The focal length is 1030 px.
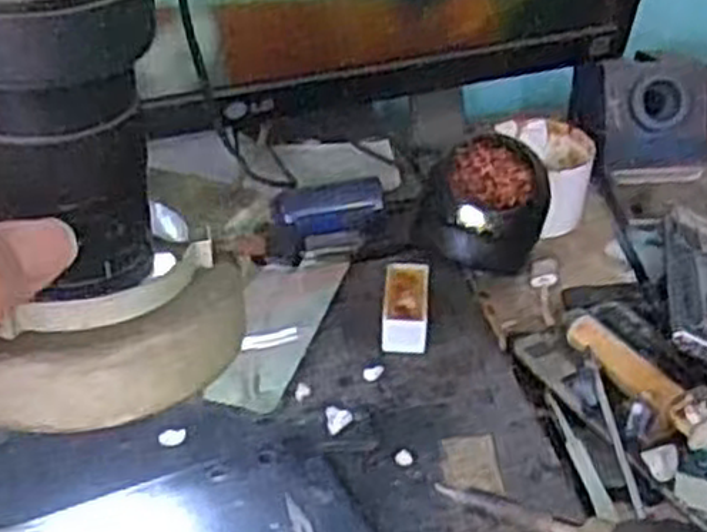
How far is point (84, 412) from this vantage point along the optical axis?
0.899 ft

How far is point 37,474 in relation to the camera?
41.8 cm

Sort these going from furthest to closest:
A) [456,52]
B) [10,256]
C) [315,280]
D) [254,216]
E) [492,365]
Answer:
[456,52] > [315,280] > [492,365] > [254,216] > [10,256]

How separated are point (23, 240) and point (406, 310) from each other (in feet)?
0.842

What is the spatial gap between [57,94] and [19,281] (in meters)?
0.054

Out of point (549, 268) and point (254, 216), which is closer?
point (254, 216)

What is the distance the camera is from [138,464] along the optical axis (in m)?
0.421

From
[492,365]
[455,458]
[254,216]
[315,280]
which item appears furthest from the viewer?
[315,280]

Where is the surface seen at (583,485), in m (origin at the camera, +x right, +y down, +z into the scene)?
(0.099, 0.094, 0.434)

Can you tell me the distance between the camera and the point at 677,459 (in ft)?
1.412

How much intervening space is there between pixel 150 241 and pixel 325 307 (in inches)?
8.17

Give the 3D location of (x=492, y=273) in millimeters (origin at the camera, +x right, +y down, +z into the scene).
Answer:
(77, 4, 569)

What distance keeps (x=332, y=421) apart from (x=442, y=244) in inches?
6.01

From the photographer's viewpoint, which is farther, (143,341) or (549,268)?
(549,268)

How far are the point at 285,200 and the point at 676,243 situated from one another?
0.214m

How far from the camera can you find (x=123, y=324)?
28.5 centimetres

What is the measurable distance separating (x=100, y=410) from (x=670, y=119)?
47.4 centimetres

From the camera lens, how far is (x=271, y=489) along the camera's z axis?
38.7 cm

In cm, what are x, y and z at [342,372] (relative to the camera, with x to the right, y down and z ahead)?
(-0.5, 4.9, 46.9)

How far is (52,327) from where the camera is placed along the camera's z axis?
0.279m

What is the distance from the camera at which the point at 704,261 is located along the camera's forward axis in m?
0.534

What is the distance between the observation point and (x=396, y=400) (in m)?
0.456
